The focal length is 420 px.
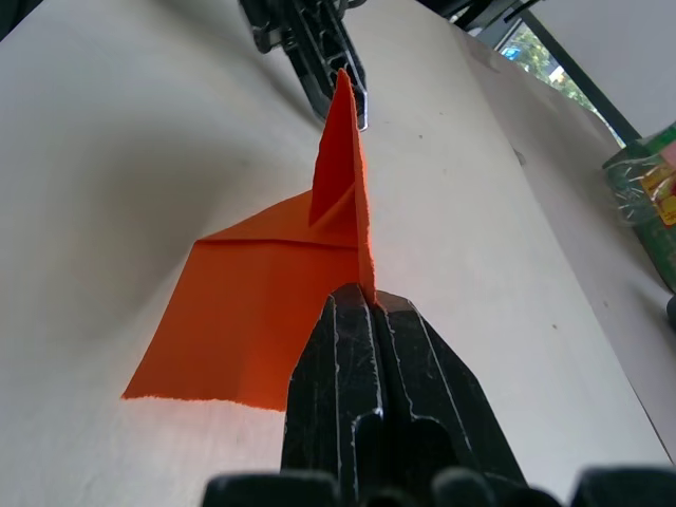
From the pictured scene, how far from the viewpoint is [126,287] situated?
0.151 m

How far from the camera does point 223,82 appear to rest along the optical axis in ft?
0.798

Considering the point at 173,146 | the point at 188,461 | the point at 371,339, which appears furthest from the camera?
the point at 173,146

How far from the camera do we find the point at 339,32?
0.245m

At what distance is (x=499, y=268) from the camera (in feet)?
0.921

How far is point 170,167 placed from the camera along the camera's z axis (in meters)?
0.191

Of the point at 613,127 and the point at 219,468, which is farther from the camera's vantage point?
the point at 613,127

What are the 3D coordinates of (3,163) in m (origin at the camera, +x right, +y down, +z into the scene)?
(-0.126, -0.033, 0.153)

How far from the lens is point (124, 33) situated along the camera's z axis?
8.83 inches

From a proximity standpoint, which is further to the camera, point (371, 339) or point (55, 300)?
point (55, 300)

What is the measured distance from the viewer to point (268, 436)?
146 millimetres

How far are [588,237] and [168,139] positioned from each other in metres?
0.370

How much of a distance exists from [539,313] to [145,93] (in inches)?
10.65

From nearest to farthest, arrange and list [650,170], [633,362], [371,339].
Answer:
1. [371,339]
2. [633,362]
3. [650,170]

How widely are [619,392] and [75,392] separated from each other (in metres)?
0.301

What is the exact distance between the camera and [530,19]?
0.840 meters

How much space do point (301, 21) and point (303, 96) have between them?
0.048 metres

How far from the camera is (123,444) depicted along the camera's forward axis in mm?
125

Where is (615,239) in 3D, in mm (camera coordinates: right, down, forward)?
(282, -13, 418)

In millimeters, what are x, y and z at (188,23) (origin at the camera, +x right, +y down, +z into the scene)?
(-95, -143, 257)

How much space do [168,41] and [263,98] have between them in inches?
2.46

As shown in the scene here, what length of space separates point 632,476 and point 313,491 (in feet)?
0.115
